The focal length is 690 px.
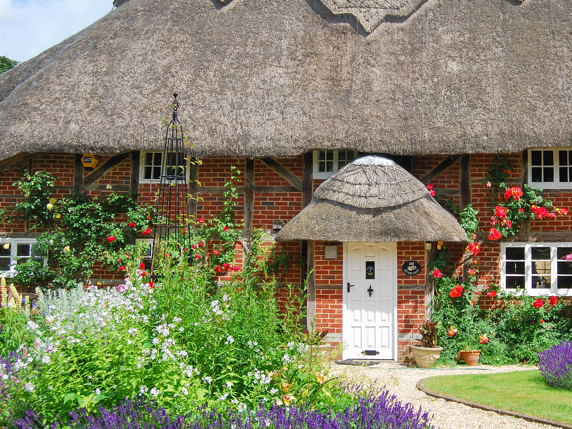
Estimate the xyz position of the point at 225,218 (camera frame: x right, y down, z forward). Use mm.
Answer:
(-1019, 70, 12080)

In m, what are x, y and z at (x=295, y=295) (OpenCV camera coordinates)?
(0.16, 1.29, 11.11)

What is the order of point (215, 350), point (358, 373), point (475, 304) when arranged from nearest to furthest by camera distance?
point (215, 350) → point (358, 373) → point (475, 304)

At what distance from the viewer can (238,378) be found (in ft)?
19.2

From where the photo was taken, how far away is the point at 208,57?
12714mm

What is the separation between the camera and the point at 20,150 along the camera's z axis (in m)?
12.1

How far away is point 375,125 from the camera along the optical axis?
11231mm

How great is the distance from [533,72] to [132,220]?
732cm

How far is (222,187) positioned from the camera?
12.2 m

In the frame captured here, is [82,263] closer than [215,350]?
No

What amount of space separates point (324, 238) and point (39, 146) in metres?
5.20

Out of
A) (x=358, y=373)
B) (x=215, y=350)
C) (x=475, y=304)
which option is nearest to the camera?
(x=215, y=350)

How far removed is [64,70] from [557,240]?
30.5 feet

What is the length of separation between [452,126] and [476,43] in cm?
206

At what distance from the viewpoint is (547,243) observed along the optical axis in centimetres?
1117

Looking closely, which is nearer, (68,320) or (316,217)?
(68,320)

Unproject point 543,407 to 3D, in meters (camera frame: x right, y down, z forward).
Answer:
(2.86, 2.15, 7.44)

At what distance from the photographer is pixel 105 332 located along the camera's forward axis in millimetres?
6010

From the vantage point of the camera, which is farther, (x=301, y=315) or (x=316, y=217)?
(x=316, y=217)

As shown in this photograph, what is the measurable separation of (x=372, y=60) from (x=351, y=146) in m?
1.93

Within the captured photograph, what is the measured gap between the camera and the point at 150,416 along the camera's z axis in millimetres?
5469

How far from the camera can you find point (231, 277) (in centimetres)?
1194

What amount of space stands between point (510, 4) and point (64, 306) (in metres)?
9.59
